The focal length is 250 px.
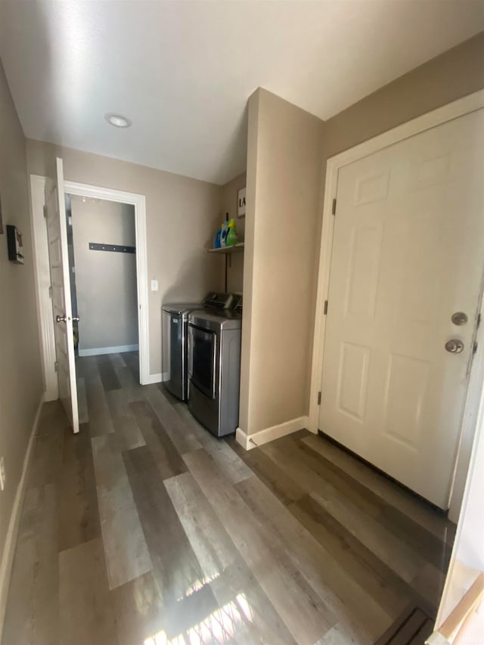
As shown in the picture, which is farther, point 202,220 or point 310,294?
point 202,220

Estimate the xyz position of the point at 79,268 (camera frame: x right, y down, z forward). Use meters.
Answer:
(-2.48, -0.82, 3.88)

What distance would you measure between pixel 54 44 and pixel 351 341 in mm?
2417

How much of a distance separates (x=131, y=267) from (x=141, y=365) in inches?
81.6

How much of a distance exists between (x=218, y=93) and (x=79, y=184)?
1.57 meters

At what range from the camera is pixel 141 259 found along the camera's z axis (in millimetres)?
2736

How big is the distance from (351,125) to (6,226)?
2241mm

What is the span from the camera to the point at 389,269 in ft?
5.16

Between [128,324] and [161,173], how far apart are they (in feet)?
8.28

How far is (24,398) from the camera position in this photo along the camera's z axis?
5.57 feet

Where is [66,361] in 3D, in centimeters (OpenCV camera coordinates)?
(-133, 30, 193)

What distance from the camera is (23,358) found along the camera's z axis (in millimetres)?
1750

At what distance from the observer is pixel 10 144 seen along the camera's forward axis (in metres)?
1.63

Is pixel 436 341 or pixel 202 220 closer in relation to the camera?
pixel 436 341

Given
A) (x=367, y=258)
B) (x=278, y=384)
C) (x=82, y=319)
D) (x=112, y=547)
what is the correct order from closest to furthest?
(x=112, y=547)
(x=367, y=258)
(x=278, y=384)
(x=82, y=319)

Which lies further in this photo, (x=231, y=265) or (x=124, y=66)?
(x=231, y=265)

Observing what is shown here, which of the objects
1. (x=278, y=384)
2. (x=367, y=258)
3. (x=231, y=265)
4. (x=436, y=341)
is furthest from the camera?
(x=231, y=265)

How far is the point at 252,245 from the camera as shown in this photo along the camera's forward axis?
1.71m

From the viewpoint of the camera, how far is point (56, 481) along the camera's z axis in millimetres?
1537

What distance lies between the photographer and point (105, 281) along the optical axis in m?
4.10

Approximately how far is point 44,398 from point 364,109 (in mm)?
3569

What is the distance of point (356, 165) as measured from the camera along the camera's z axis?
5.63 feet

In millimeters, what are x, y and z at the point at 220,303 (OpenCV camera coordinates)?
(-233, -205, 2754)
